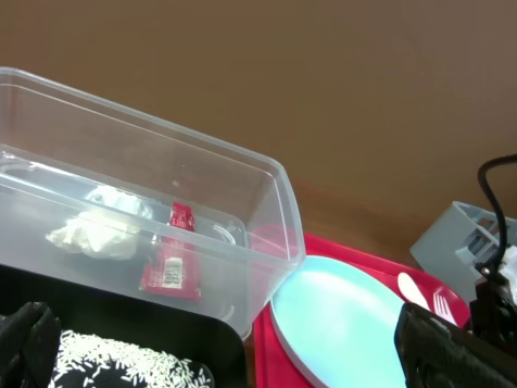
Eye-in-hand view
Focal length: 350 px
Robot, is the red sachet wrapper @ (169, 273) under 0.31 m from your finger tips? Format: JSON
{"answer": true}

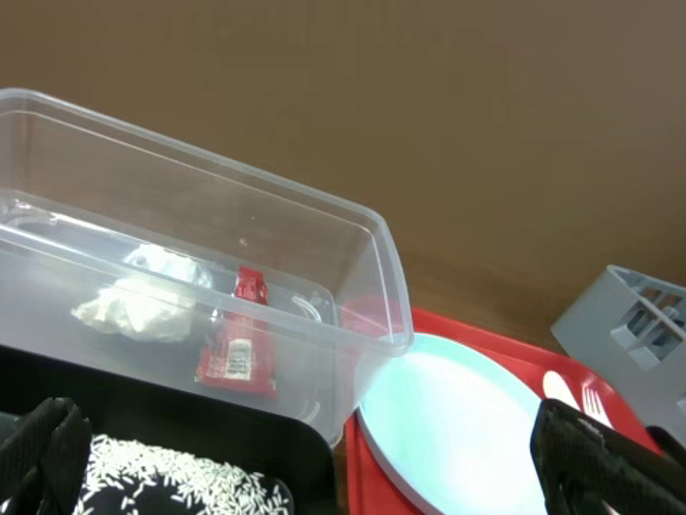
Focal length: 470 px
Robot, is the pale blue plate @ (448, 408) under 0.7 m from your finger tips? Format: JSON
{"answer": true}

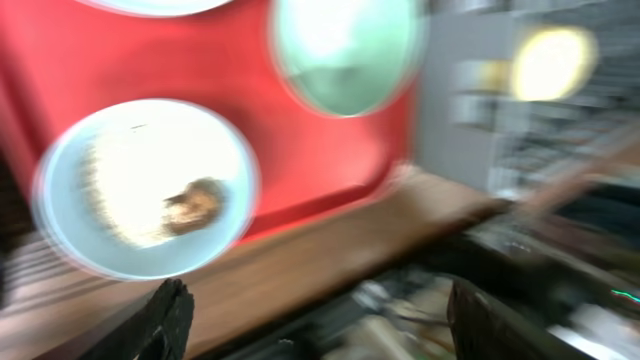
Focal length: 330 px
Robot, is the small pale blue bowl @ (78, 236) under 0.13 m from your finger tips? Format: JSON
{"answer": false}

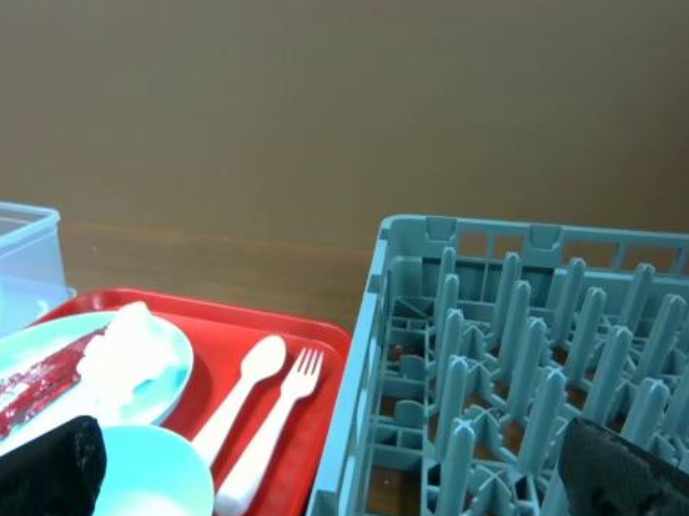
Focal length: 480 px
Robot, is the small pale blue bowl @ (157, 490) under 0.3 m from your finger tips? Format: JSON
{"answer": true}

